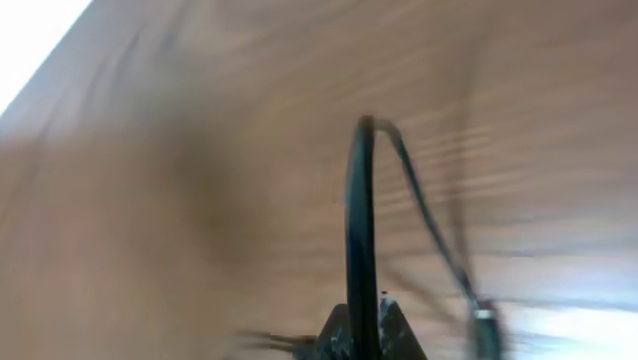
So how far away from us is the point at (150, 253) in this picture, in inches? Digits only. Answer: 18.6
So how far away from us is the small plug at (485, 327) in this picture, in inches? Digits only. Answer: 8.9
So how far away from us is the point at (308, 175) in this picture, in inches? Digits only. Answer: 11.8
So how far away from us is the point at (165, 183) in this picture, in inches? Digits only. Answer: 16.9
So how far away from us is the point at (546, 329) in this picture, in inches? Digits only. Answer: 8.1
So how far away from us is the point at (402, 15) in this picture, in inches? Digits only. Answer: 9.2
